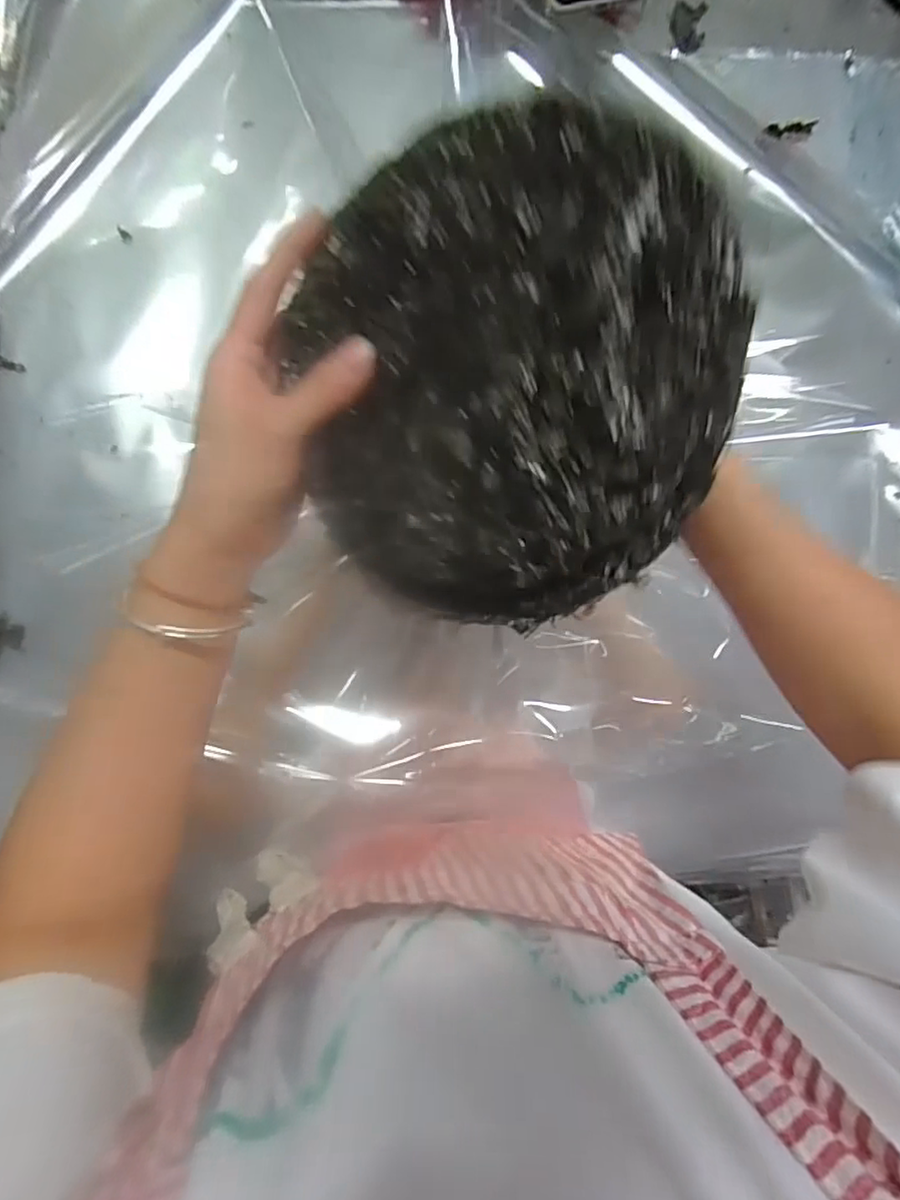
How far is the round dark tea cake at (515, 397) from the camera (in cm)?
27.3
